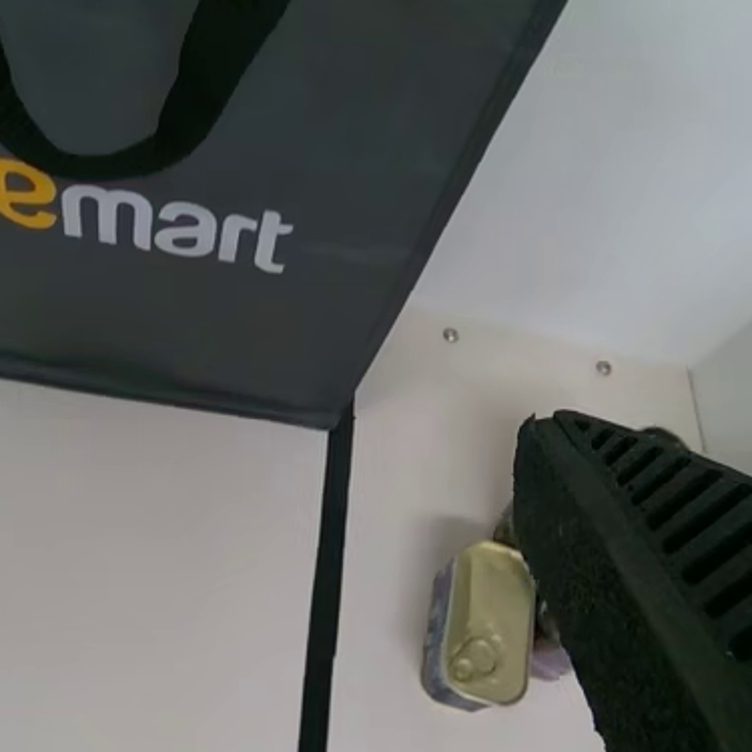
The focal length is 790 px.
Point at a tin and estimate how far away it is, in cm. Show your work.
Location: (488, 608)
Opposite edges: (430, 620), (532, 632)
Size in pixels = √((532 − 430)² + (632 − 620)²) = 103 px
Actual size ≈ 6.4 cm
Distance from the camera = focal length × actual size / size in pixels = 790 × 6.4 / 103 = 49.1 cm
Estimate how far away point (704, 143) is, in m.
0.496
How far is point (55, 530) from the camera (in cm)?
51.1
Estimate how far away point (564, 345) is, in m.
0.684
